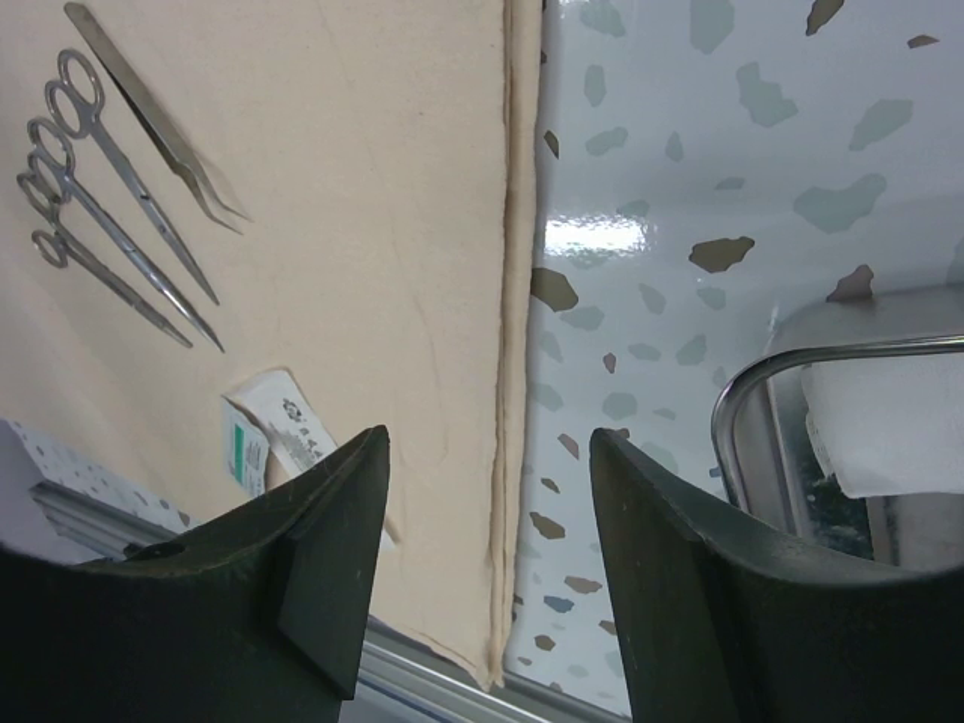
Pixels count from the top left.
The scissors near [88, 109]: nearer than 0.66 meters to the end effector's fingertips?
1: No
2: Yes
2
